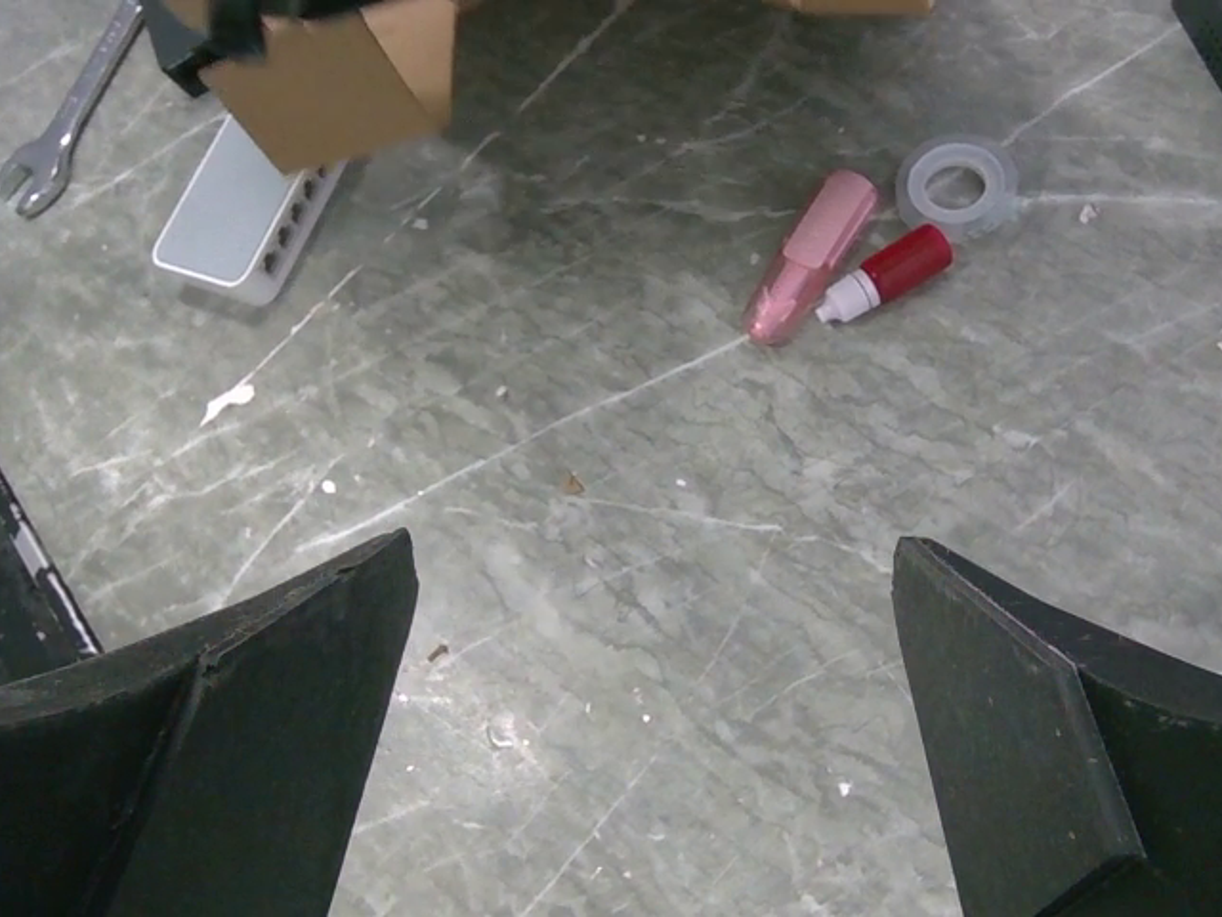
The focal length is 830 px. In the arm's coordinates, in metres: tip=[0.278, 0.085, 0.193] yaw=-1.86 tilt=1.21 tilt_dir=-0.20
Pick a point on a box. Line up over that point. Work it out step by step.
Box: at (346, 90)
Where the gripper would land: (785, 656)
Error right in the image ≈ -0.139 m
Error up in the image ≈ 0.195 m
Image right, in the arm's axes = (cos(yaw), sin(yaw)) = (cos(-1.86), sin(-1.86)) = (-0.285, -0.958)
Image up, in the arm's axes = (-sin(yaw), cos(yaw)) = (0.958, -0.285)
Move = error right · image right + error up · image up = -0.139 · (-0.285, -0.958) + 0.195 · (0.958, -0.285) = (0.226, 0.078) m
Goal = tip + move = (0.278, 0.085) + (0.226, 0.078) = (0.504, 0.163) m
Distance to move = √(0.226² + 0.078²) = 0.239 m
Lined up already (within 0.02 m)? 0.239 ≥ 0.02, so no
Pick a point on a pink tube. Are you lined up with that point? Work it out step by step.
Pink tube: at (823, 234)
Where the gripper would land: (785, 656)
Error right in the image ≈ 0.025 m
Error up in the image ≈ 0.175 m
Image right, in the arm's axes = (cos(yaw), sin(yaw)) = (cos(-1.86), sin(-1.86)) = (-0.285, -0.958)
Image up, in the arm's axes = (-sin(yaw), cos(yaw)) = (0.958, -0.285)
Move = error right · image right + error up · image up = 0.025 · (-0.285, -0.958) + 0.175 · (0.958, -0.285) = (0.161, -0.074) m
Goal = tip + move = (0.278, 0.085) + (0.161, -0.074) = (0.439, 0.011) m
Distance to move = √(0.161² + (-0.074)²) = 0.177 m
Lined up (within 0.02 m)? 0.177 ≥ 0.02, so no
